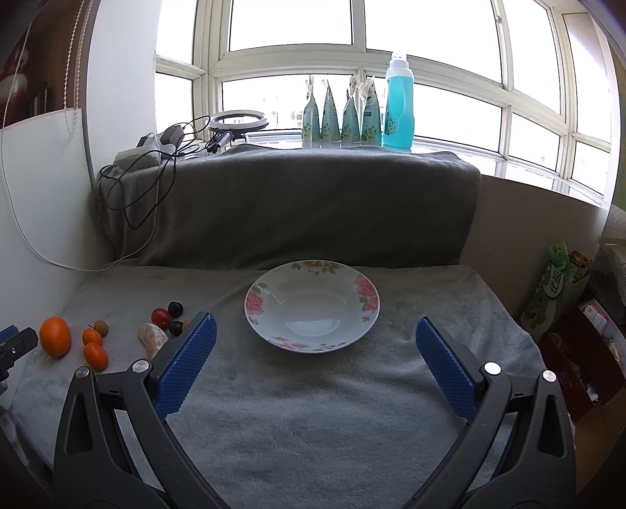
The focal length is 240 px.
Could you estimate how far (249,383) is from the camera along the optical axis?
0.23 metres

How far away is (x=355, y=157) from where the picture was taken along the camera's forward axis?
36.6 centimetres

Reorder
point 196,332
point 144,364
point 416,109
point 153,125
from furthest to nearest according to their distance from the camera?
point 416,109 > point 153,125 > point 196,332 > point 144,364

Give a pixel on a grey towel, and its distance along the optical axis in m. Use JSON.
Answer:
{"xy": [313, 410], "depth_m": 0.203}

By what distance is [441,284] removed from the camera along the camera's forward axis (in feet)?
1.22

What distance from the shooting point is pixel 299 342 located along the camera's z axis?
0.27 metres

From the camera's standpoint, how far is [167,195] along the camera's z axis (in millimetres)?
387

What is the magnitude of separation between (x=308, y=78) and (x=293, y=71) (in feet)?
1.32

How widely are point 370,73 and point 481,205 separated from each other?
2.834ft

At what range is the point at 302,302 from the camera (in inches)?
13.69

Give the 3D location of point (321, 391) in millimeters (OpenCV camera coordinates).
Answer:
(7, 154, 225)

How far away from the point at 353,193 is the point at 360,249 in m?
0.10

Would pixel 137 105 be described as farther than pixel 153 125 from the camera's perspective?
No

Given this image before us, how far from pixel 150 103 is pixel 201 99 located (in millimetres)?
435

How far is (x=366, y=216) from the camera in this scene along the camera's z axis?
0.41 m

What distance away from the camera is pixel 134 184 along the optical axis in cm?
37.5

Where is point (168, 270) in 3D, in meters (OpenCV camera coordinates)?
(-0.287, 0.046, 0.410)

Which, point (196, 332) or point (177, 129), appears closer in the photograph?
point (196, 332)
